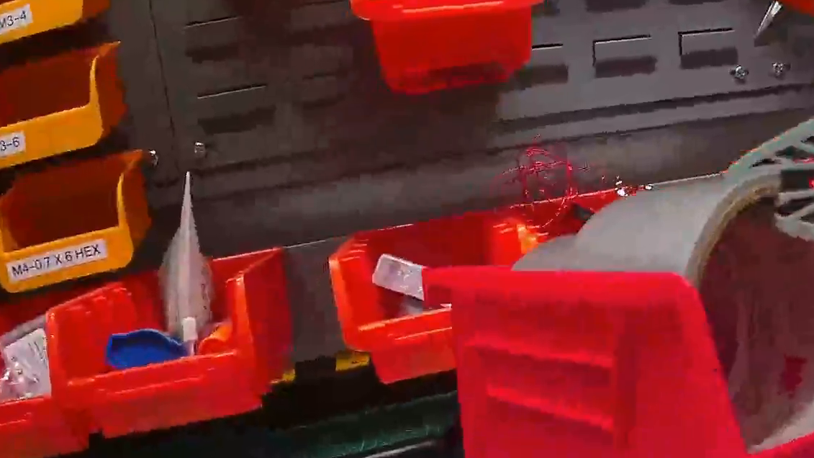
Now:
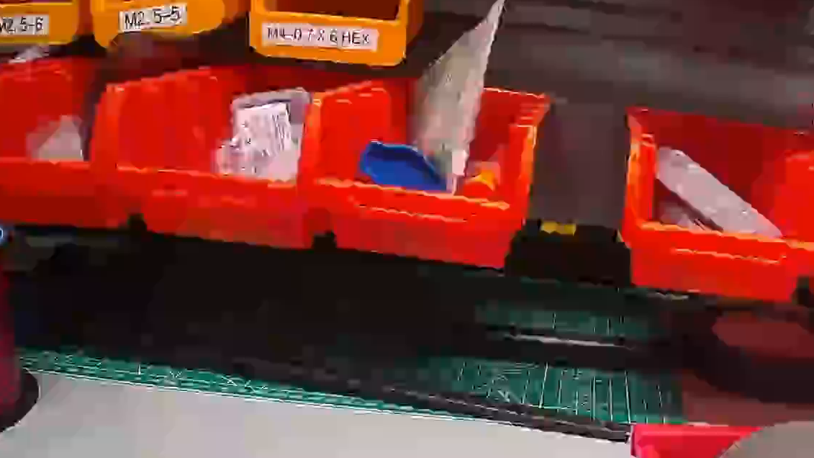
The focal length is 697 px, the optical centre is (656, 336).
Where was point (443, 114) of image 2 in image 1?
[173, 292]
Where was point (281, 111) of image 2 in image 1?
[40, 335]
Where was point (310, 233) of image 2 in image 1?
[84, 434]
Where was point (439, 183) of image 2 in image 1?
[180, 351]
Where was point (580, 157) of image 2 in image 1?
[330, 290]
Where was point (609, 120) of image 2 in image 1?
hidden
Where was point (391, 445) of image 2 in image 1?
out of view
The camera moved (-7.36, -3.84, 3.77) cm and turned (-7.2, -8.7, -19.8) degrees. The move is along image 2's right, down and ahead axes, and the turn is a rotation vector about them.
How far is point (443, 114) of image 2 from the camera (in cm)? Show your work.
Same point in image 1: (173, 292)
Lens distortion: too large to triangulate
Depth by eye ≈ 36.9 cm
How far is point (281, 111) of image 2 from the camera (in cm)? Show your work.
Same point in image 1: (40, 335)
Lens distortion: too large to triangulate
Depth by eye ≈ 37.3 cm
